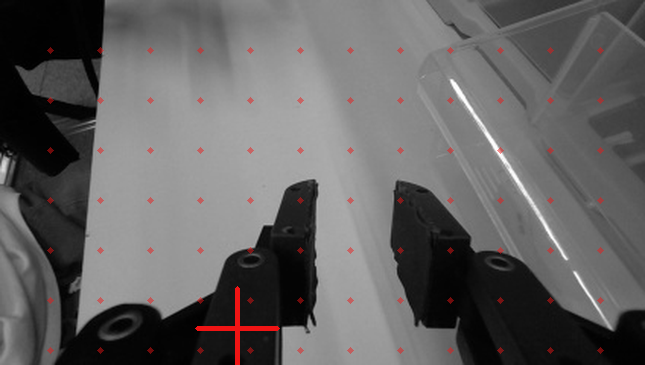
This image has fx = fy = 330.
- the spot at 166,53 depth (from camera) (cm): 32
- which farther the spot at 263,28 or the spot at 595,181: spot at 263,28
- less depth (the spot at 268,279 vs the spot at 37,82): spot at 268,279
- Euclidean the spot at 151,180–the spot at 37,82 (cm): 143
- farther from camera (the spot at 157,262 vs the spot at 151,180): spot at 151,180
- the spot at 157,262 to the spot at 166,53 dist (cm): 21
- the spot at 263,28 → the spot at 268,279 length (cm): 31
